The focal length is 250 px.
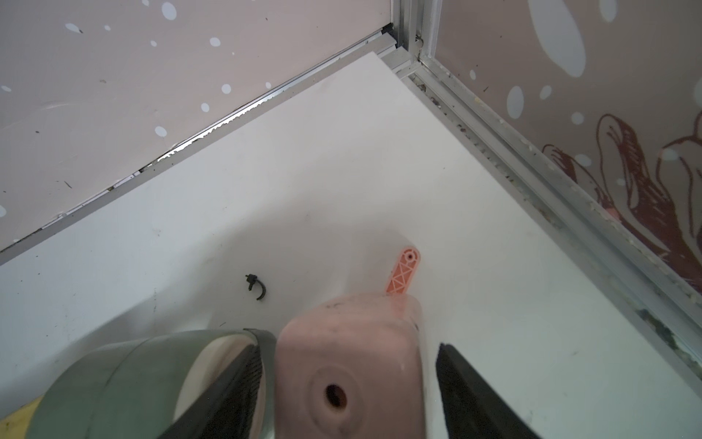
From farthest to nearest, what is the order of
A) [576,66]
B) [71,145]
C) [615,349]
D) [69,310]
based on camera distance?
[71,145] → [69,310] → [576,66] → [615,349]

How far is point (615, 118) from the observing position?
0.166 m

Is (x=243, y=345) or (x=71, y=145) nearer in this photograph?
(x=243, y=345)

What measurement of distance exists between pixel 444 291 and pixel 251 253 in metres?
0.143

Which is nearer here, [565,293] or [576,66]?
[565,293]

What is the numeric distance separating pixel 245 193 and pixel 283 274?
0.260 ft

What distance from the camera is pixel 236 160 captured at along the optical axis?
0.757ft

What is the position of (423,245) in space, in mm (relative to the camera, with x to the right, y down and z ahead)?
(53, 18, 174)

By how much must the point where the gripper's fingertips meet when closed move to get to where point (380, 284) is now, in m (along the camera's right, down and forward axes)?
(0.021, -0.008, 0.073)

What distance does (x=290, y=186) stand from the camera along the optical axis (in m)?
0.210

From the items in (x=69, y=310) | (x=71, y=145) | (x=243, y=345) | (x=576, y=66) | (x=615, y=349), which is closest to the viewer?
(x=243, y=345)

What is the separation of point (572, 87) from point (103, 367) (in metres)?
0.310

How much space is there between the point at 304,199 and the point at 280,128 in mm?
79

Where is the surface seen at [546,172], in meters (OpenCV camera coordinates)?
(0.180, -0.038, 0.224)

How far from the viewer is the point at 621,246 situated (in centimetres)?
19.2

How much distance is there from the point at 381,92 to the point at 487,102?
0.118 m

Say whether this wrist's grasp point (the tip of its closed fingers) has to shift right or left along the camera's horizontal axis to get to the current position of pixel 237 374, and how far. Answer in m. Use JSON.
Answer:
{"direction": "left", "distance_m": 0.036}

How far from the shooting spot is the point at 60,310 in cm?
20.0

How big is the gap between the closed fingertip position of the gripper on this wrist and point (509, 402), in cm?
10.6

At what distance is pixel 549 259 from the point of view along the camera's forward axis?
0.516 ft

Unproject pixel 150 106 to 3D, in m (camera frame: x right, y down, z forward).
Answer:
(-0.190, -0.099, 0.235)

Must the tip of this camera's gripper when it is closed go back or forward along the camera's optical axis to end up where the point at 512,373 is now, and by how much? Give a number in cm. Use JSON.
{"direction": "forward", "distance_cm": 4.4}

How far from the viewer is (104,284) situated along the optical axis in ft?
0.666

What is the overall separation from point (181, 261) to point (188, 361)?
129 millimetres

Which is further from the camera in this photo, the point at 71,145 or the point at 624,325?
the point at 71,145

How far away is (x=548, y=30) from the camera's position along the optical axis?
0.177 meters

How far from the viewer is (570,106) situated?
18.9 cm
